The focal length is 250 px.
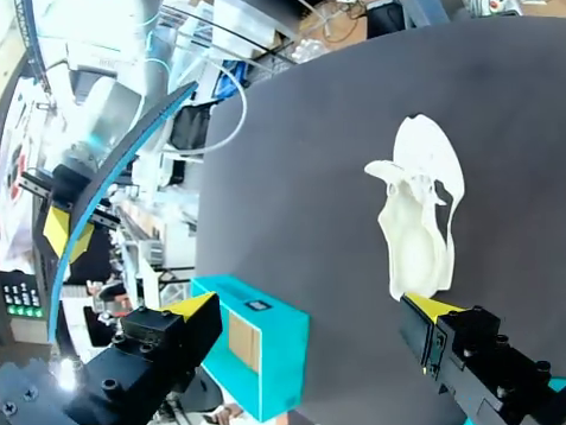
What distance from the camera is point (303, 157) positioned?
0.587 metres

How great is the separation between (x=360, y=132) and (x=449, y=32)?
11.53 inches

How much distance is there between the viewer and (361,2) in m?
1.302

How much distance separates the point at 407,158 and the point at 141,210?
3890 millimetres

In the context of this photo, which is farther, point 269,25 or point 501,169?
point 269,25

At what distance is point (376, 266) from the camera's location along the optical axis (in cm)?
43.0

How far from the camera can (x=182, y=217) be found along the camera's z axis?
2.508 m

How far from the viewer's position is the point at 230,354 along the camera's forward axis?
0.774 meters

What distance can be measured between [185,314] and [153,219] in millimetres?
3138

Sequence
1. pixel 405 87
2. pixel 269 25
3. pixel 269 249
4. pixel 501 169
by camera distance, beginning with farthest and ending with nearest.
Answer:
pixel 269 25, pixel 269 249, pixel 405 87, pixel 501 169

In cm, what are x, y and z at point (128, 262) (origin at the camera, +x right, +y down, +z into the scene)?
(-218.3, 71.7, 300.4)

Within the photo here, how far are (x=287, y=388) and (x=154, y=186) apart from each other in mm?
1796

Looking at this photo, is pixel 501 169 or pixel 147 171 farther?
pixel 147 171

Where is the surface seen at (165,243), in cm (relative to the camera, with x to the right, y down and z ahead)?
(-119.4, 32.3, 233.7)

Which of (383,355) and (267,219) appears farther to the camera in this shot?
(267,219)

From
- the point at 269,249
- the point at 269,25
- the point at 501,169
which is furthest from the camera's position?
the point at 269,25

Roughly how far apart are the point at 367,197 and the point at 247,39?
6.058 ft

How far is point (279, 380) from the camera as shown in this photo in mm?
488

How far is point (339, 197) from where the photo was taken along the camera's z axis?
0.501 m

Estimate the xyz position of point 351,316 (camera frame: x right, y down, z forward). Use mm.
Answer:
(133, 211, 462)

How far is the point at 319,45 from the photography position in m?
1.367

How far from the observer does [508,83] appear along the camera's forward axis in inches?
9.54

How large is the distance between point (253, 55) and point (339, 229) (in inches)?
83.71
